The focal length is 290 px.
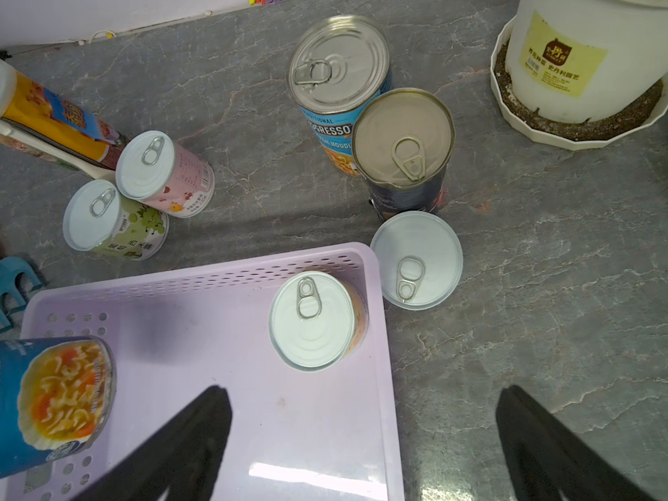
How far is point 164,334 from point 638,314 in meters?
0.469

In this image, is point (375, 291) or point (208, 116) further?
point (208, 116)

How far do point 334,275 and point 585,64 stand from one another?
0.849ft

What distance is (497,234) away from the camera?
266 mm

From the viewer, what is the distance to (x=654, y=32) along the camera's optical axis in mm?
160

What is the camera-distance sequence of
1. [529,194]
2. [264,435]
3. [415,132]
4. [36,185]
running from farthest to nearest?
[36,185] → [264,435] → [529,194] → [415,132]

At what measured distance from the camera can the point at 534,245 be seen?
0.835 ft

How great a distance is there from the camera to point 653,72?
0.637ft

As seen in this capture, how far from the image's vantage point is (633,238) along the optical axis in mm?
232

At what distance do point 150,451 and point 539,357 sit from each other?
28.2 cm

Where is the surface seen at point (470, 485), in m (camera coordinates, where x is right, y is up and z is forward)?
(0.116, -0.185, 0.237)

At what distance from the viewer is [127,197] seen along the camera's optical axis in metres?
0.319

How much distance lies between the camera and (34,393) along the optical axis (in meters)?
0.219

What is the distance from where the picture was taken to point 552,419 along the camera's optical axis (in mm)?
74

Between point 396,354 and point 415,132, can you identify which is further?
point 396,354

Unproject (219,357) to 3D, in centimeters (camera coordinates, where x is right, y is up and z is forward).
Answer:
(-12.1, -10.6, 32.2)

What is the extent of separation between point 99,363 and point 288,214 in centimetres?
20.5

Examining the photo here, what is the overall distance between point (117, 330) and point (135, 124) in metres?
0.265

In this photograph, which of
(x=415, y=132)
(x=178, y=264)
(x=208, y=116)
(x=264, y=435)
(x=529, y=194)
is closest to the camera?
(x=415, y=132)

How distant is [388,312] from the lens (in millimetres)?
281

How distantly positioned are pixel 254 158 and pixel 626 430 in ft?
1.433

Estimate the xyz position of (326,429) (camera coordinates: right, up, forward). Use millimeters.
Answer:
(-5, -158, 277)

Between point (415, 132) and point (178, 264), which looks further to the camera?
point (178, 264)
